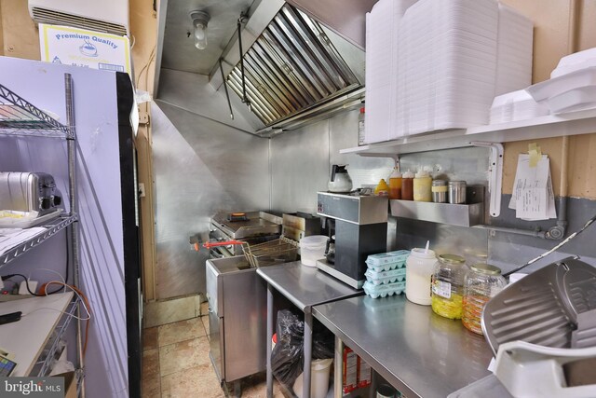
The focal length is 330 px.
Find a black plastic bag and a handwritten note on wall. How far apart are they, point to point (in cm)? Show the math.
Black plastic bag: pixel (295, 346), depth: about 162.4 cm
Handwritten note on wall: pixel (533, 189), depth: about 118.6 cm
Offset in the image plane: about 114.3 cm
Depth offset = 162.4 - 118.6 = 43.8 cm
Straight-line distance = sqrt(offset in the image plane^2 + depth offset^2) = sqrt(114.3^2 + 43.8^2) = 122.4 cm
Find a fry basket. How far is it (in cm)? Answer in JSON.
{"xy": [264, 251], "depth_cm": 206.2}
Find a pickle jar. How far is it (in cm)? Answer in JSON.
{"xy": [480, 293], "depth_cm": 120.5}
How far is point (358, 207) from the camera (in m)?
1.471
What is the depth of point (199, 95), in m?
2.928
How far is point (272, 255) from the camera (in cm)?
202.3
